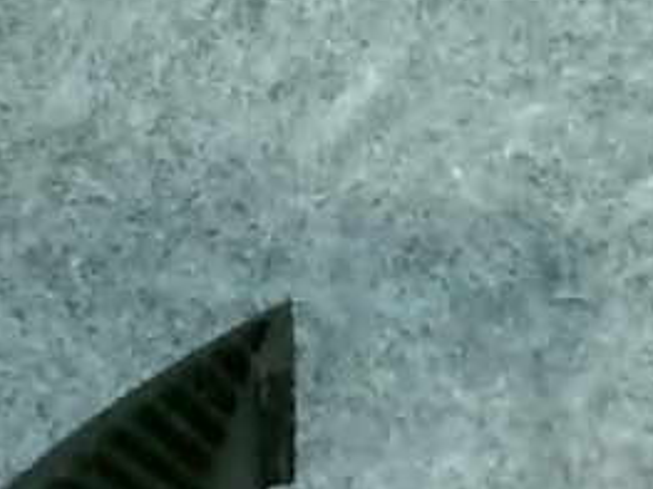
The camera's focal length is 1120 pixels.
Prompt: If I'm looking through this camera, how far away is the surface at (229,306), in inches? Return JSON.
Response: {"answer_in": 5.8}

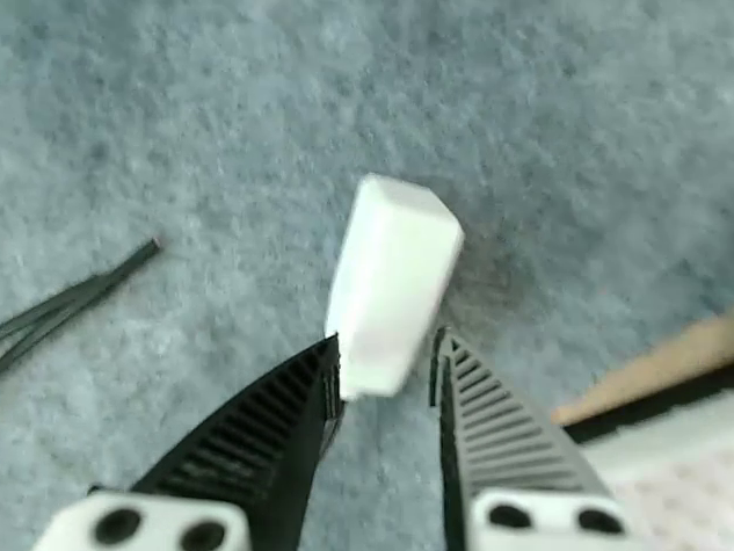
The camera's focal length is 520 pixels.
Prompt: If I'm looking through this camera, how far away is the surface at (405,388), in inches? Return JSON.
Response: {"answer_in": 6.3}

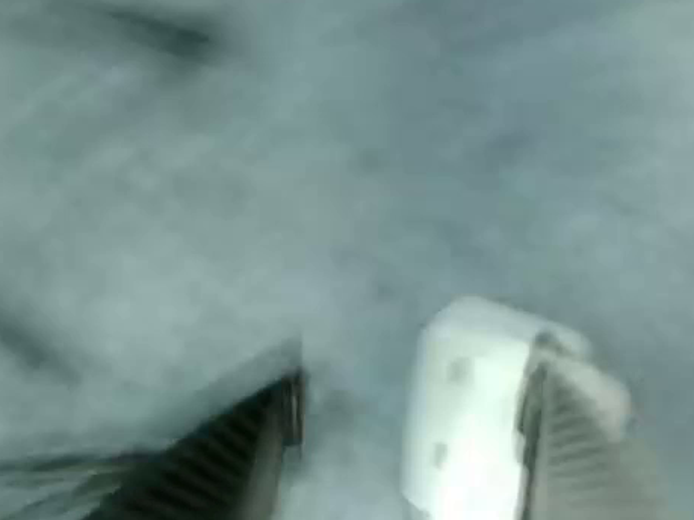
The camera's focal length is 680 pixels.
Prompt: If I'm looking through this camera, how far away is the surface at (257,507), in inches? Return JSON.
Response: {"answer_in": 4.1}

